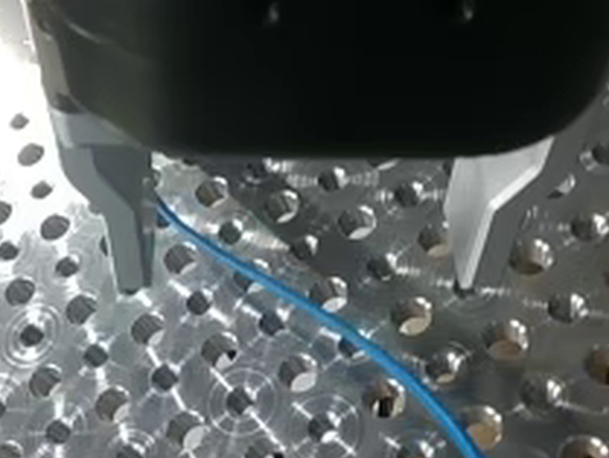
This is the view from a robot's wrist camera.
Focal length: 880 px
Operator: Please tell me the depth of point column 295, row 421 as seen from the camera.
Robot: Around 19.2 cm.
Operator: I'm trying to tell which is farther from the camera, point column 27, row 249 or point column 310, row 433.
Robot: Point column 27, row 249.
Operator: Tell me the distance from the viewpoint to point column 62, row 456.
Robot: Around 20.1 cm.
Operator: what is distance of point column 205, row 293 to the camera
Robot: Around 21.3 cm.
